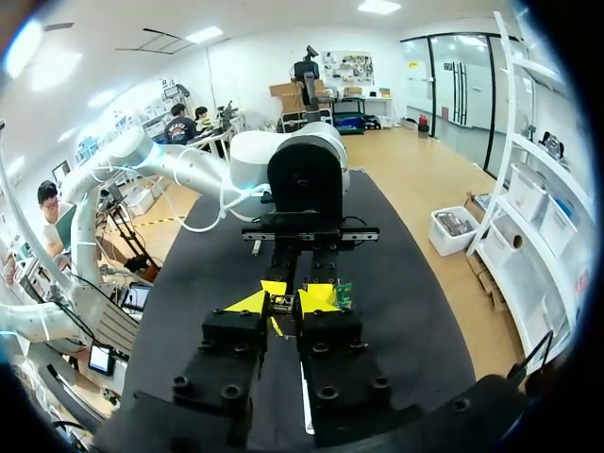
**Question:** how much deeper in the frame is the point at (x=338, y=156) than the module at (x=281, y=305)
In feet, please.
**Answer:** Around 0.2 feet.

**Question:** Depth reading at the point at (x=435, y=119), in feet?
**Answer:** Around 8.7 feet.

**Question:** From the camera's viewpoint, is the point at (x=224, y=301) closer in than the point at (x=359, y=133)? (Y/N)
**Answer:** Y.

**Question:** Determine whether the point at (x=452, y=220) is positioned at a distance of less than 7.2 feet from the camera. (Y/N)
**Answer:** Y.

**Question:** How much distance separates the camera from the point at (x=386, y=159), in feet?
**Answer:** Around 7.6 feet.

